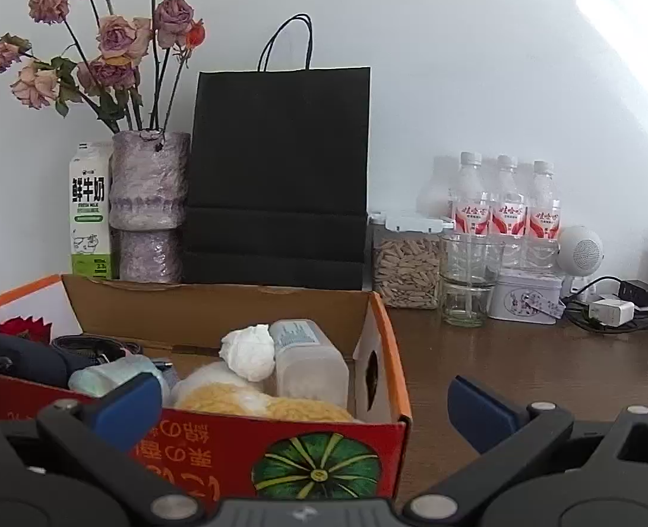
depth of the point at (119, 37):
468 mm.
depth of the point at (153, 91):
601 mm.
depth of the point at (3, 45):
490 mm.
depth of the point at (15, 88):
471 mm.
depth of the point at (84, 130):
708 mm.
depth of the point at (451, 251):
564 mm.
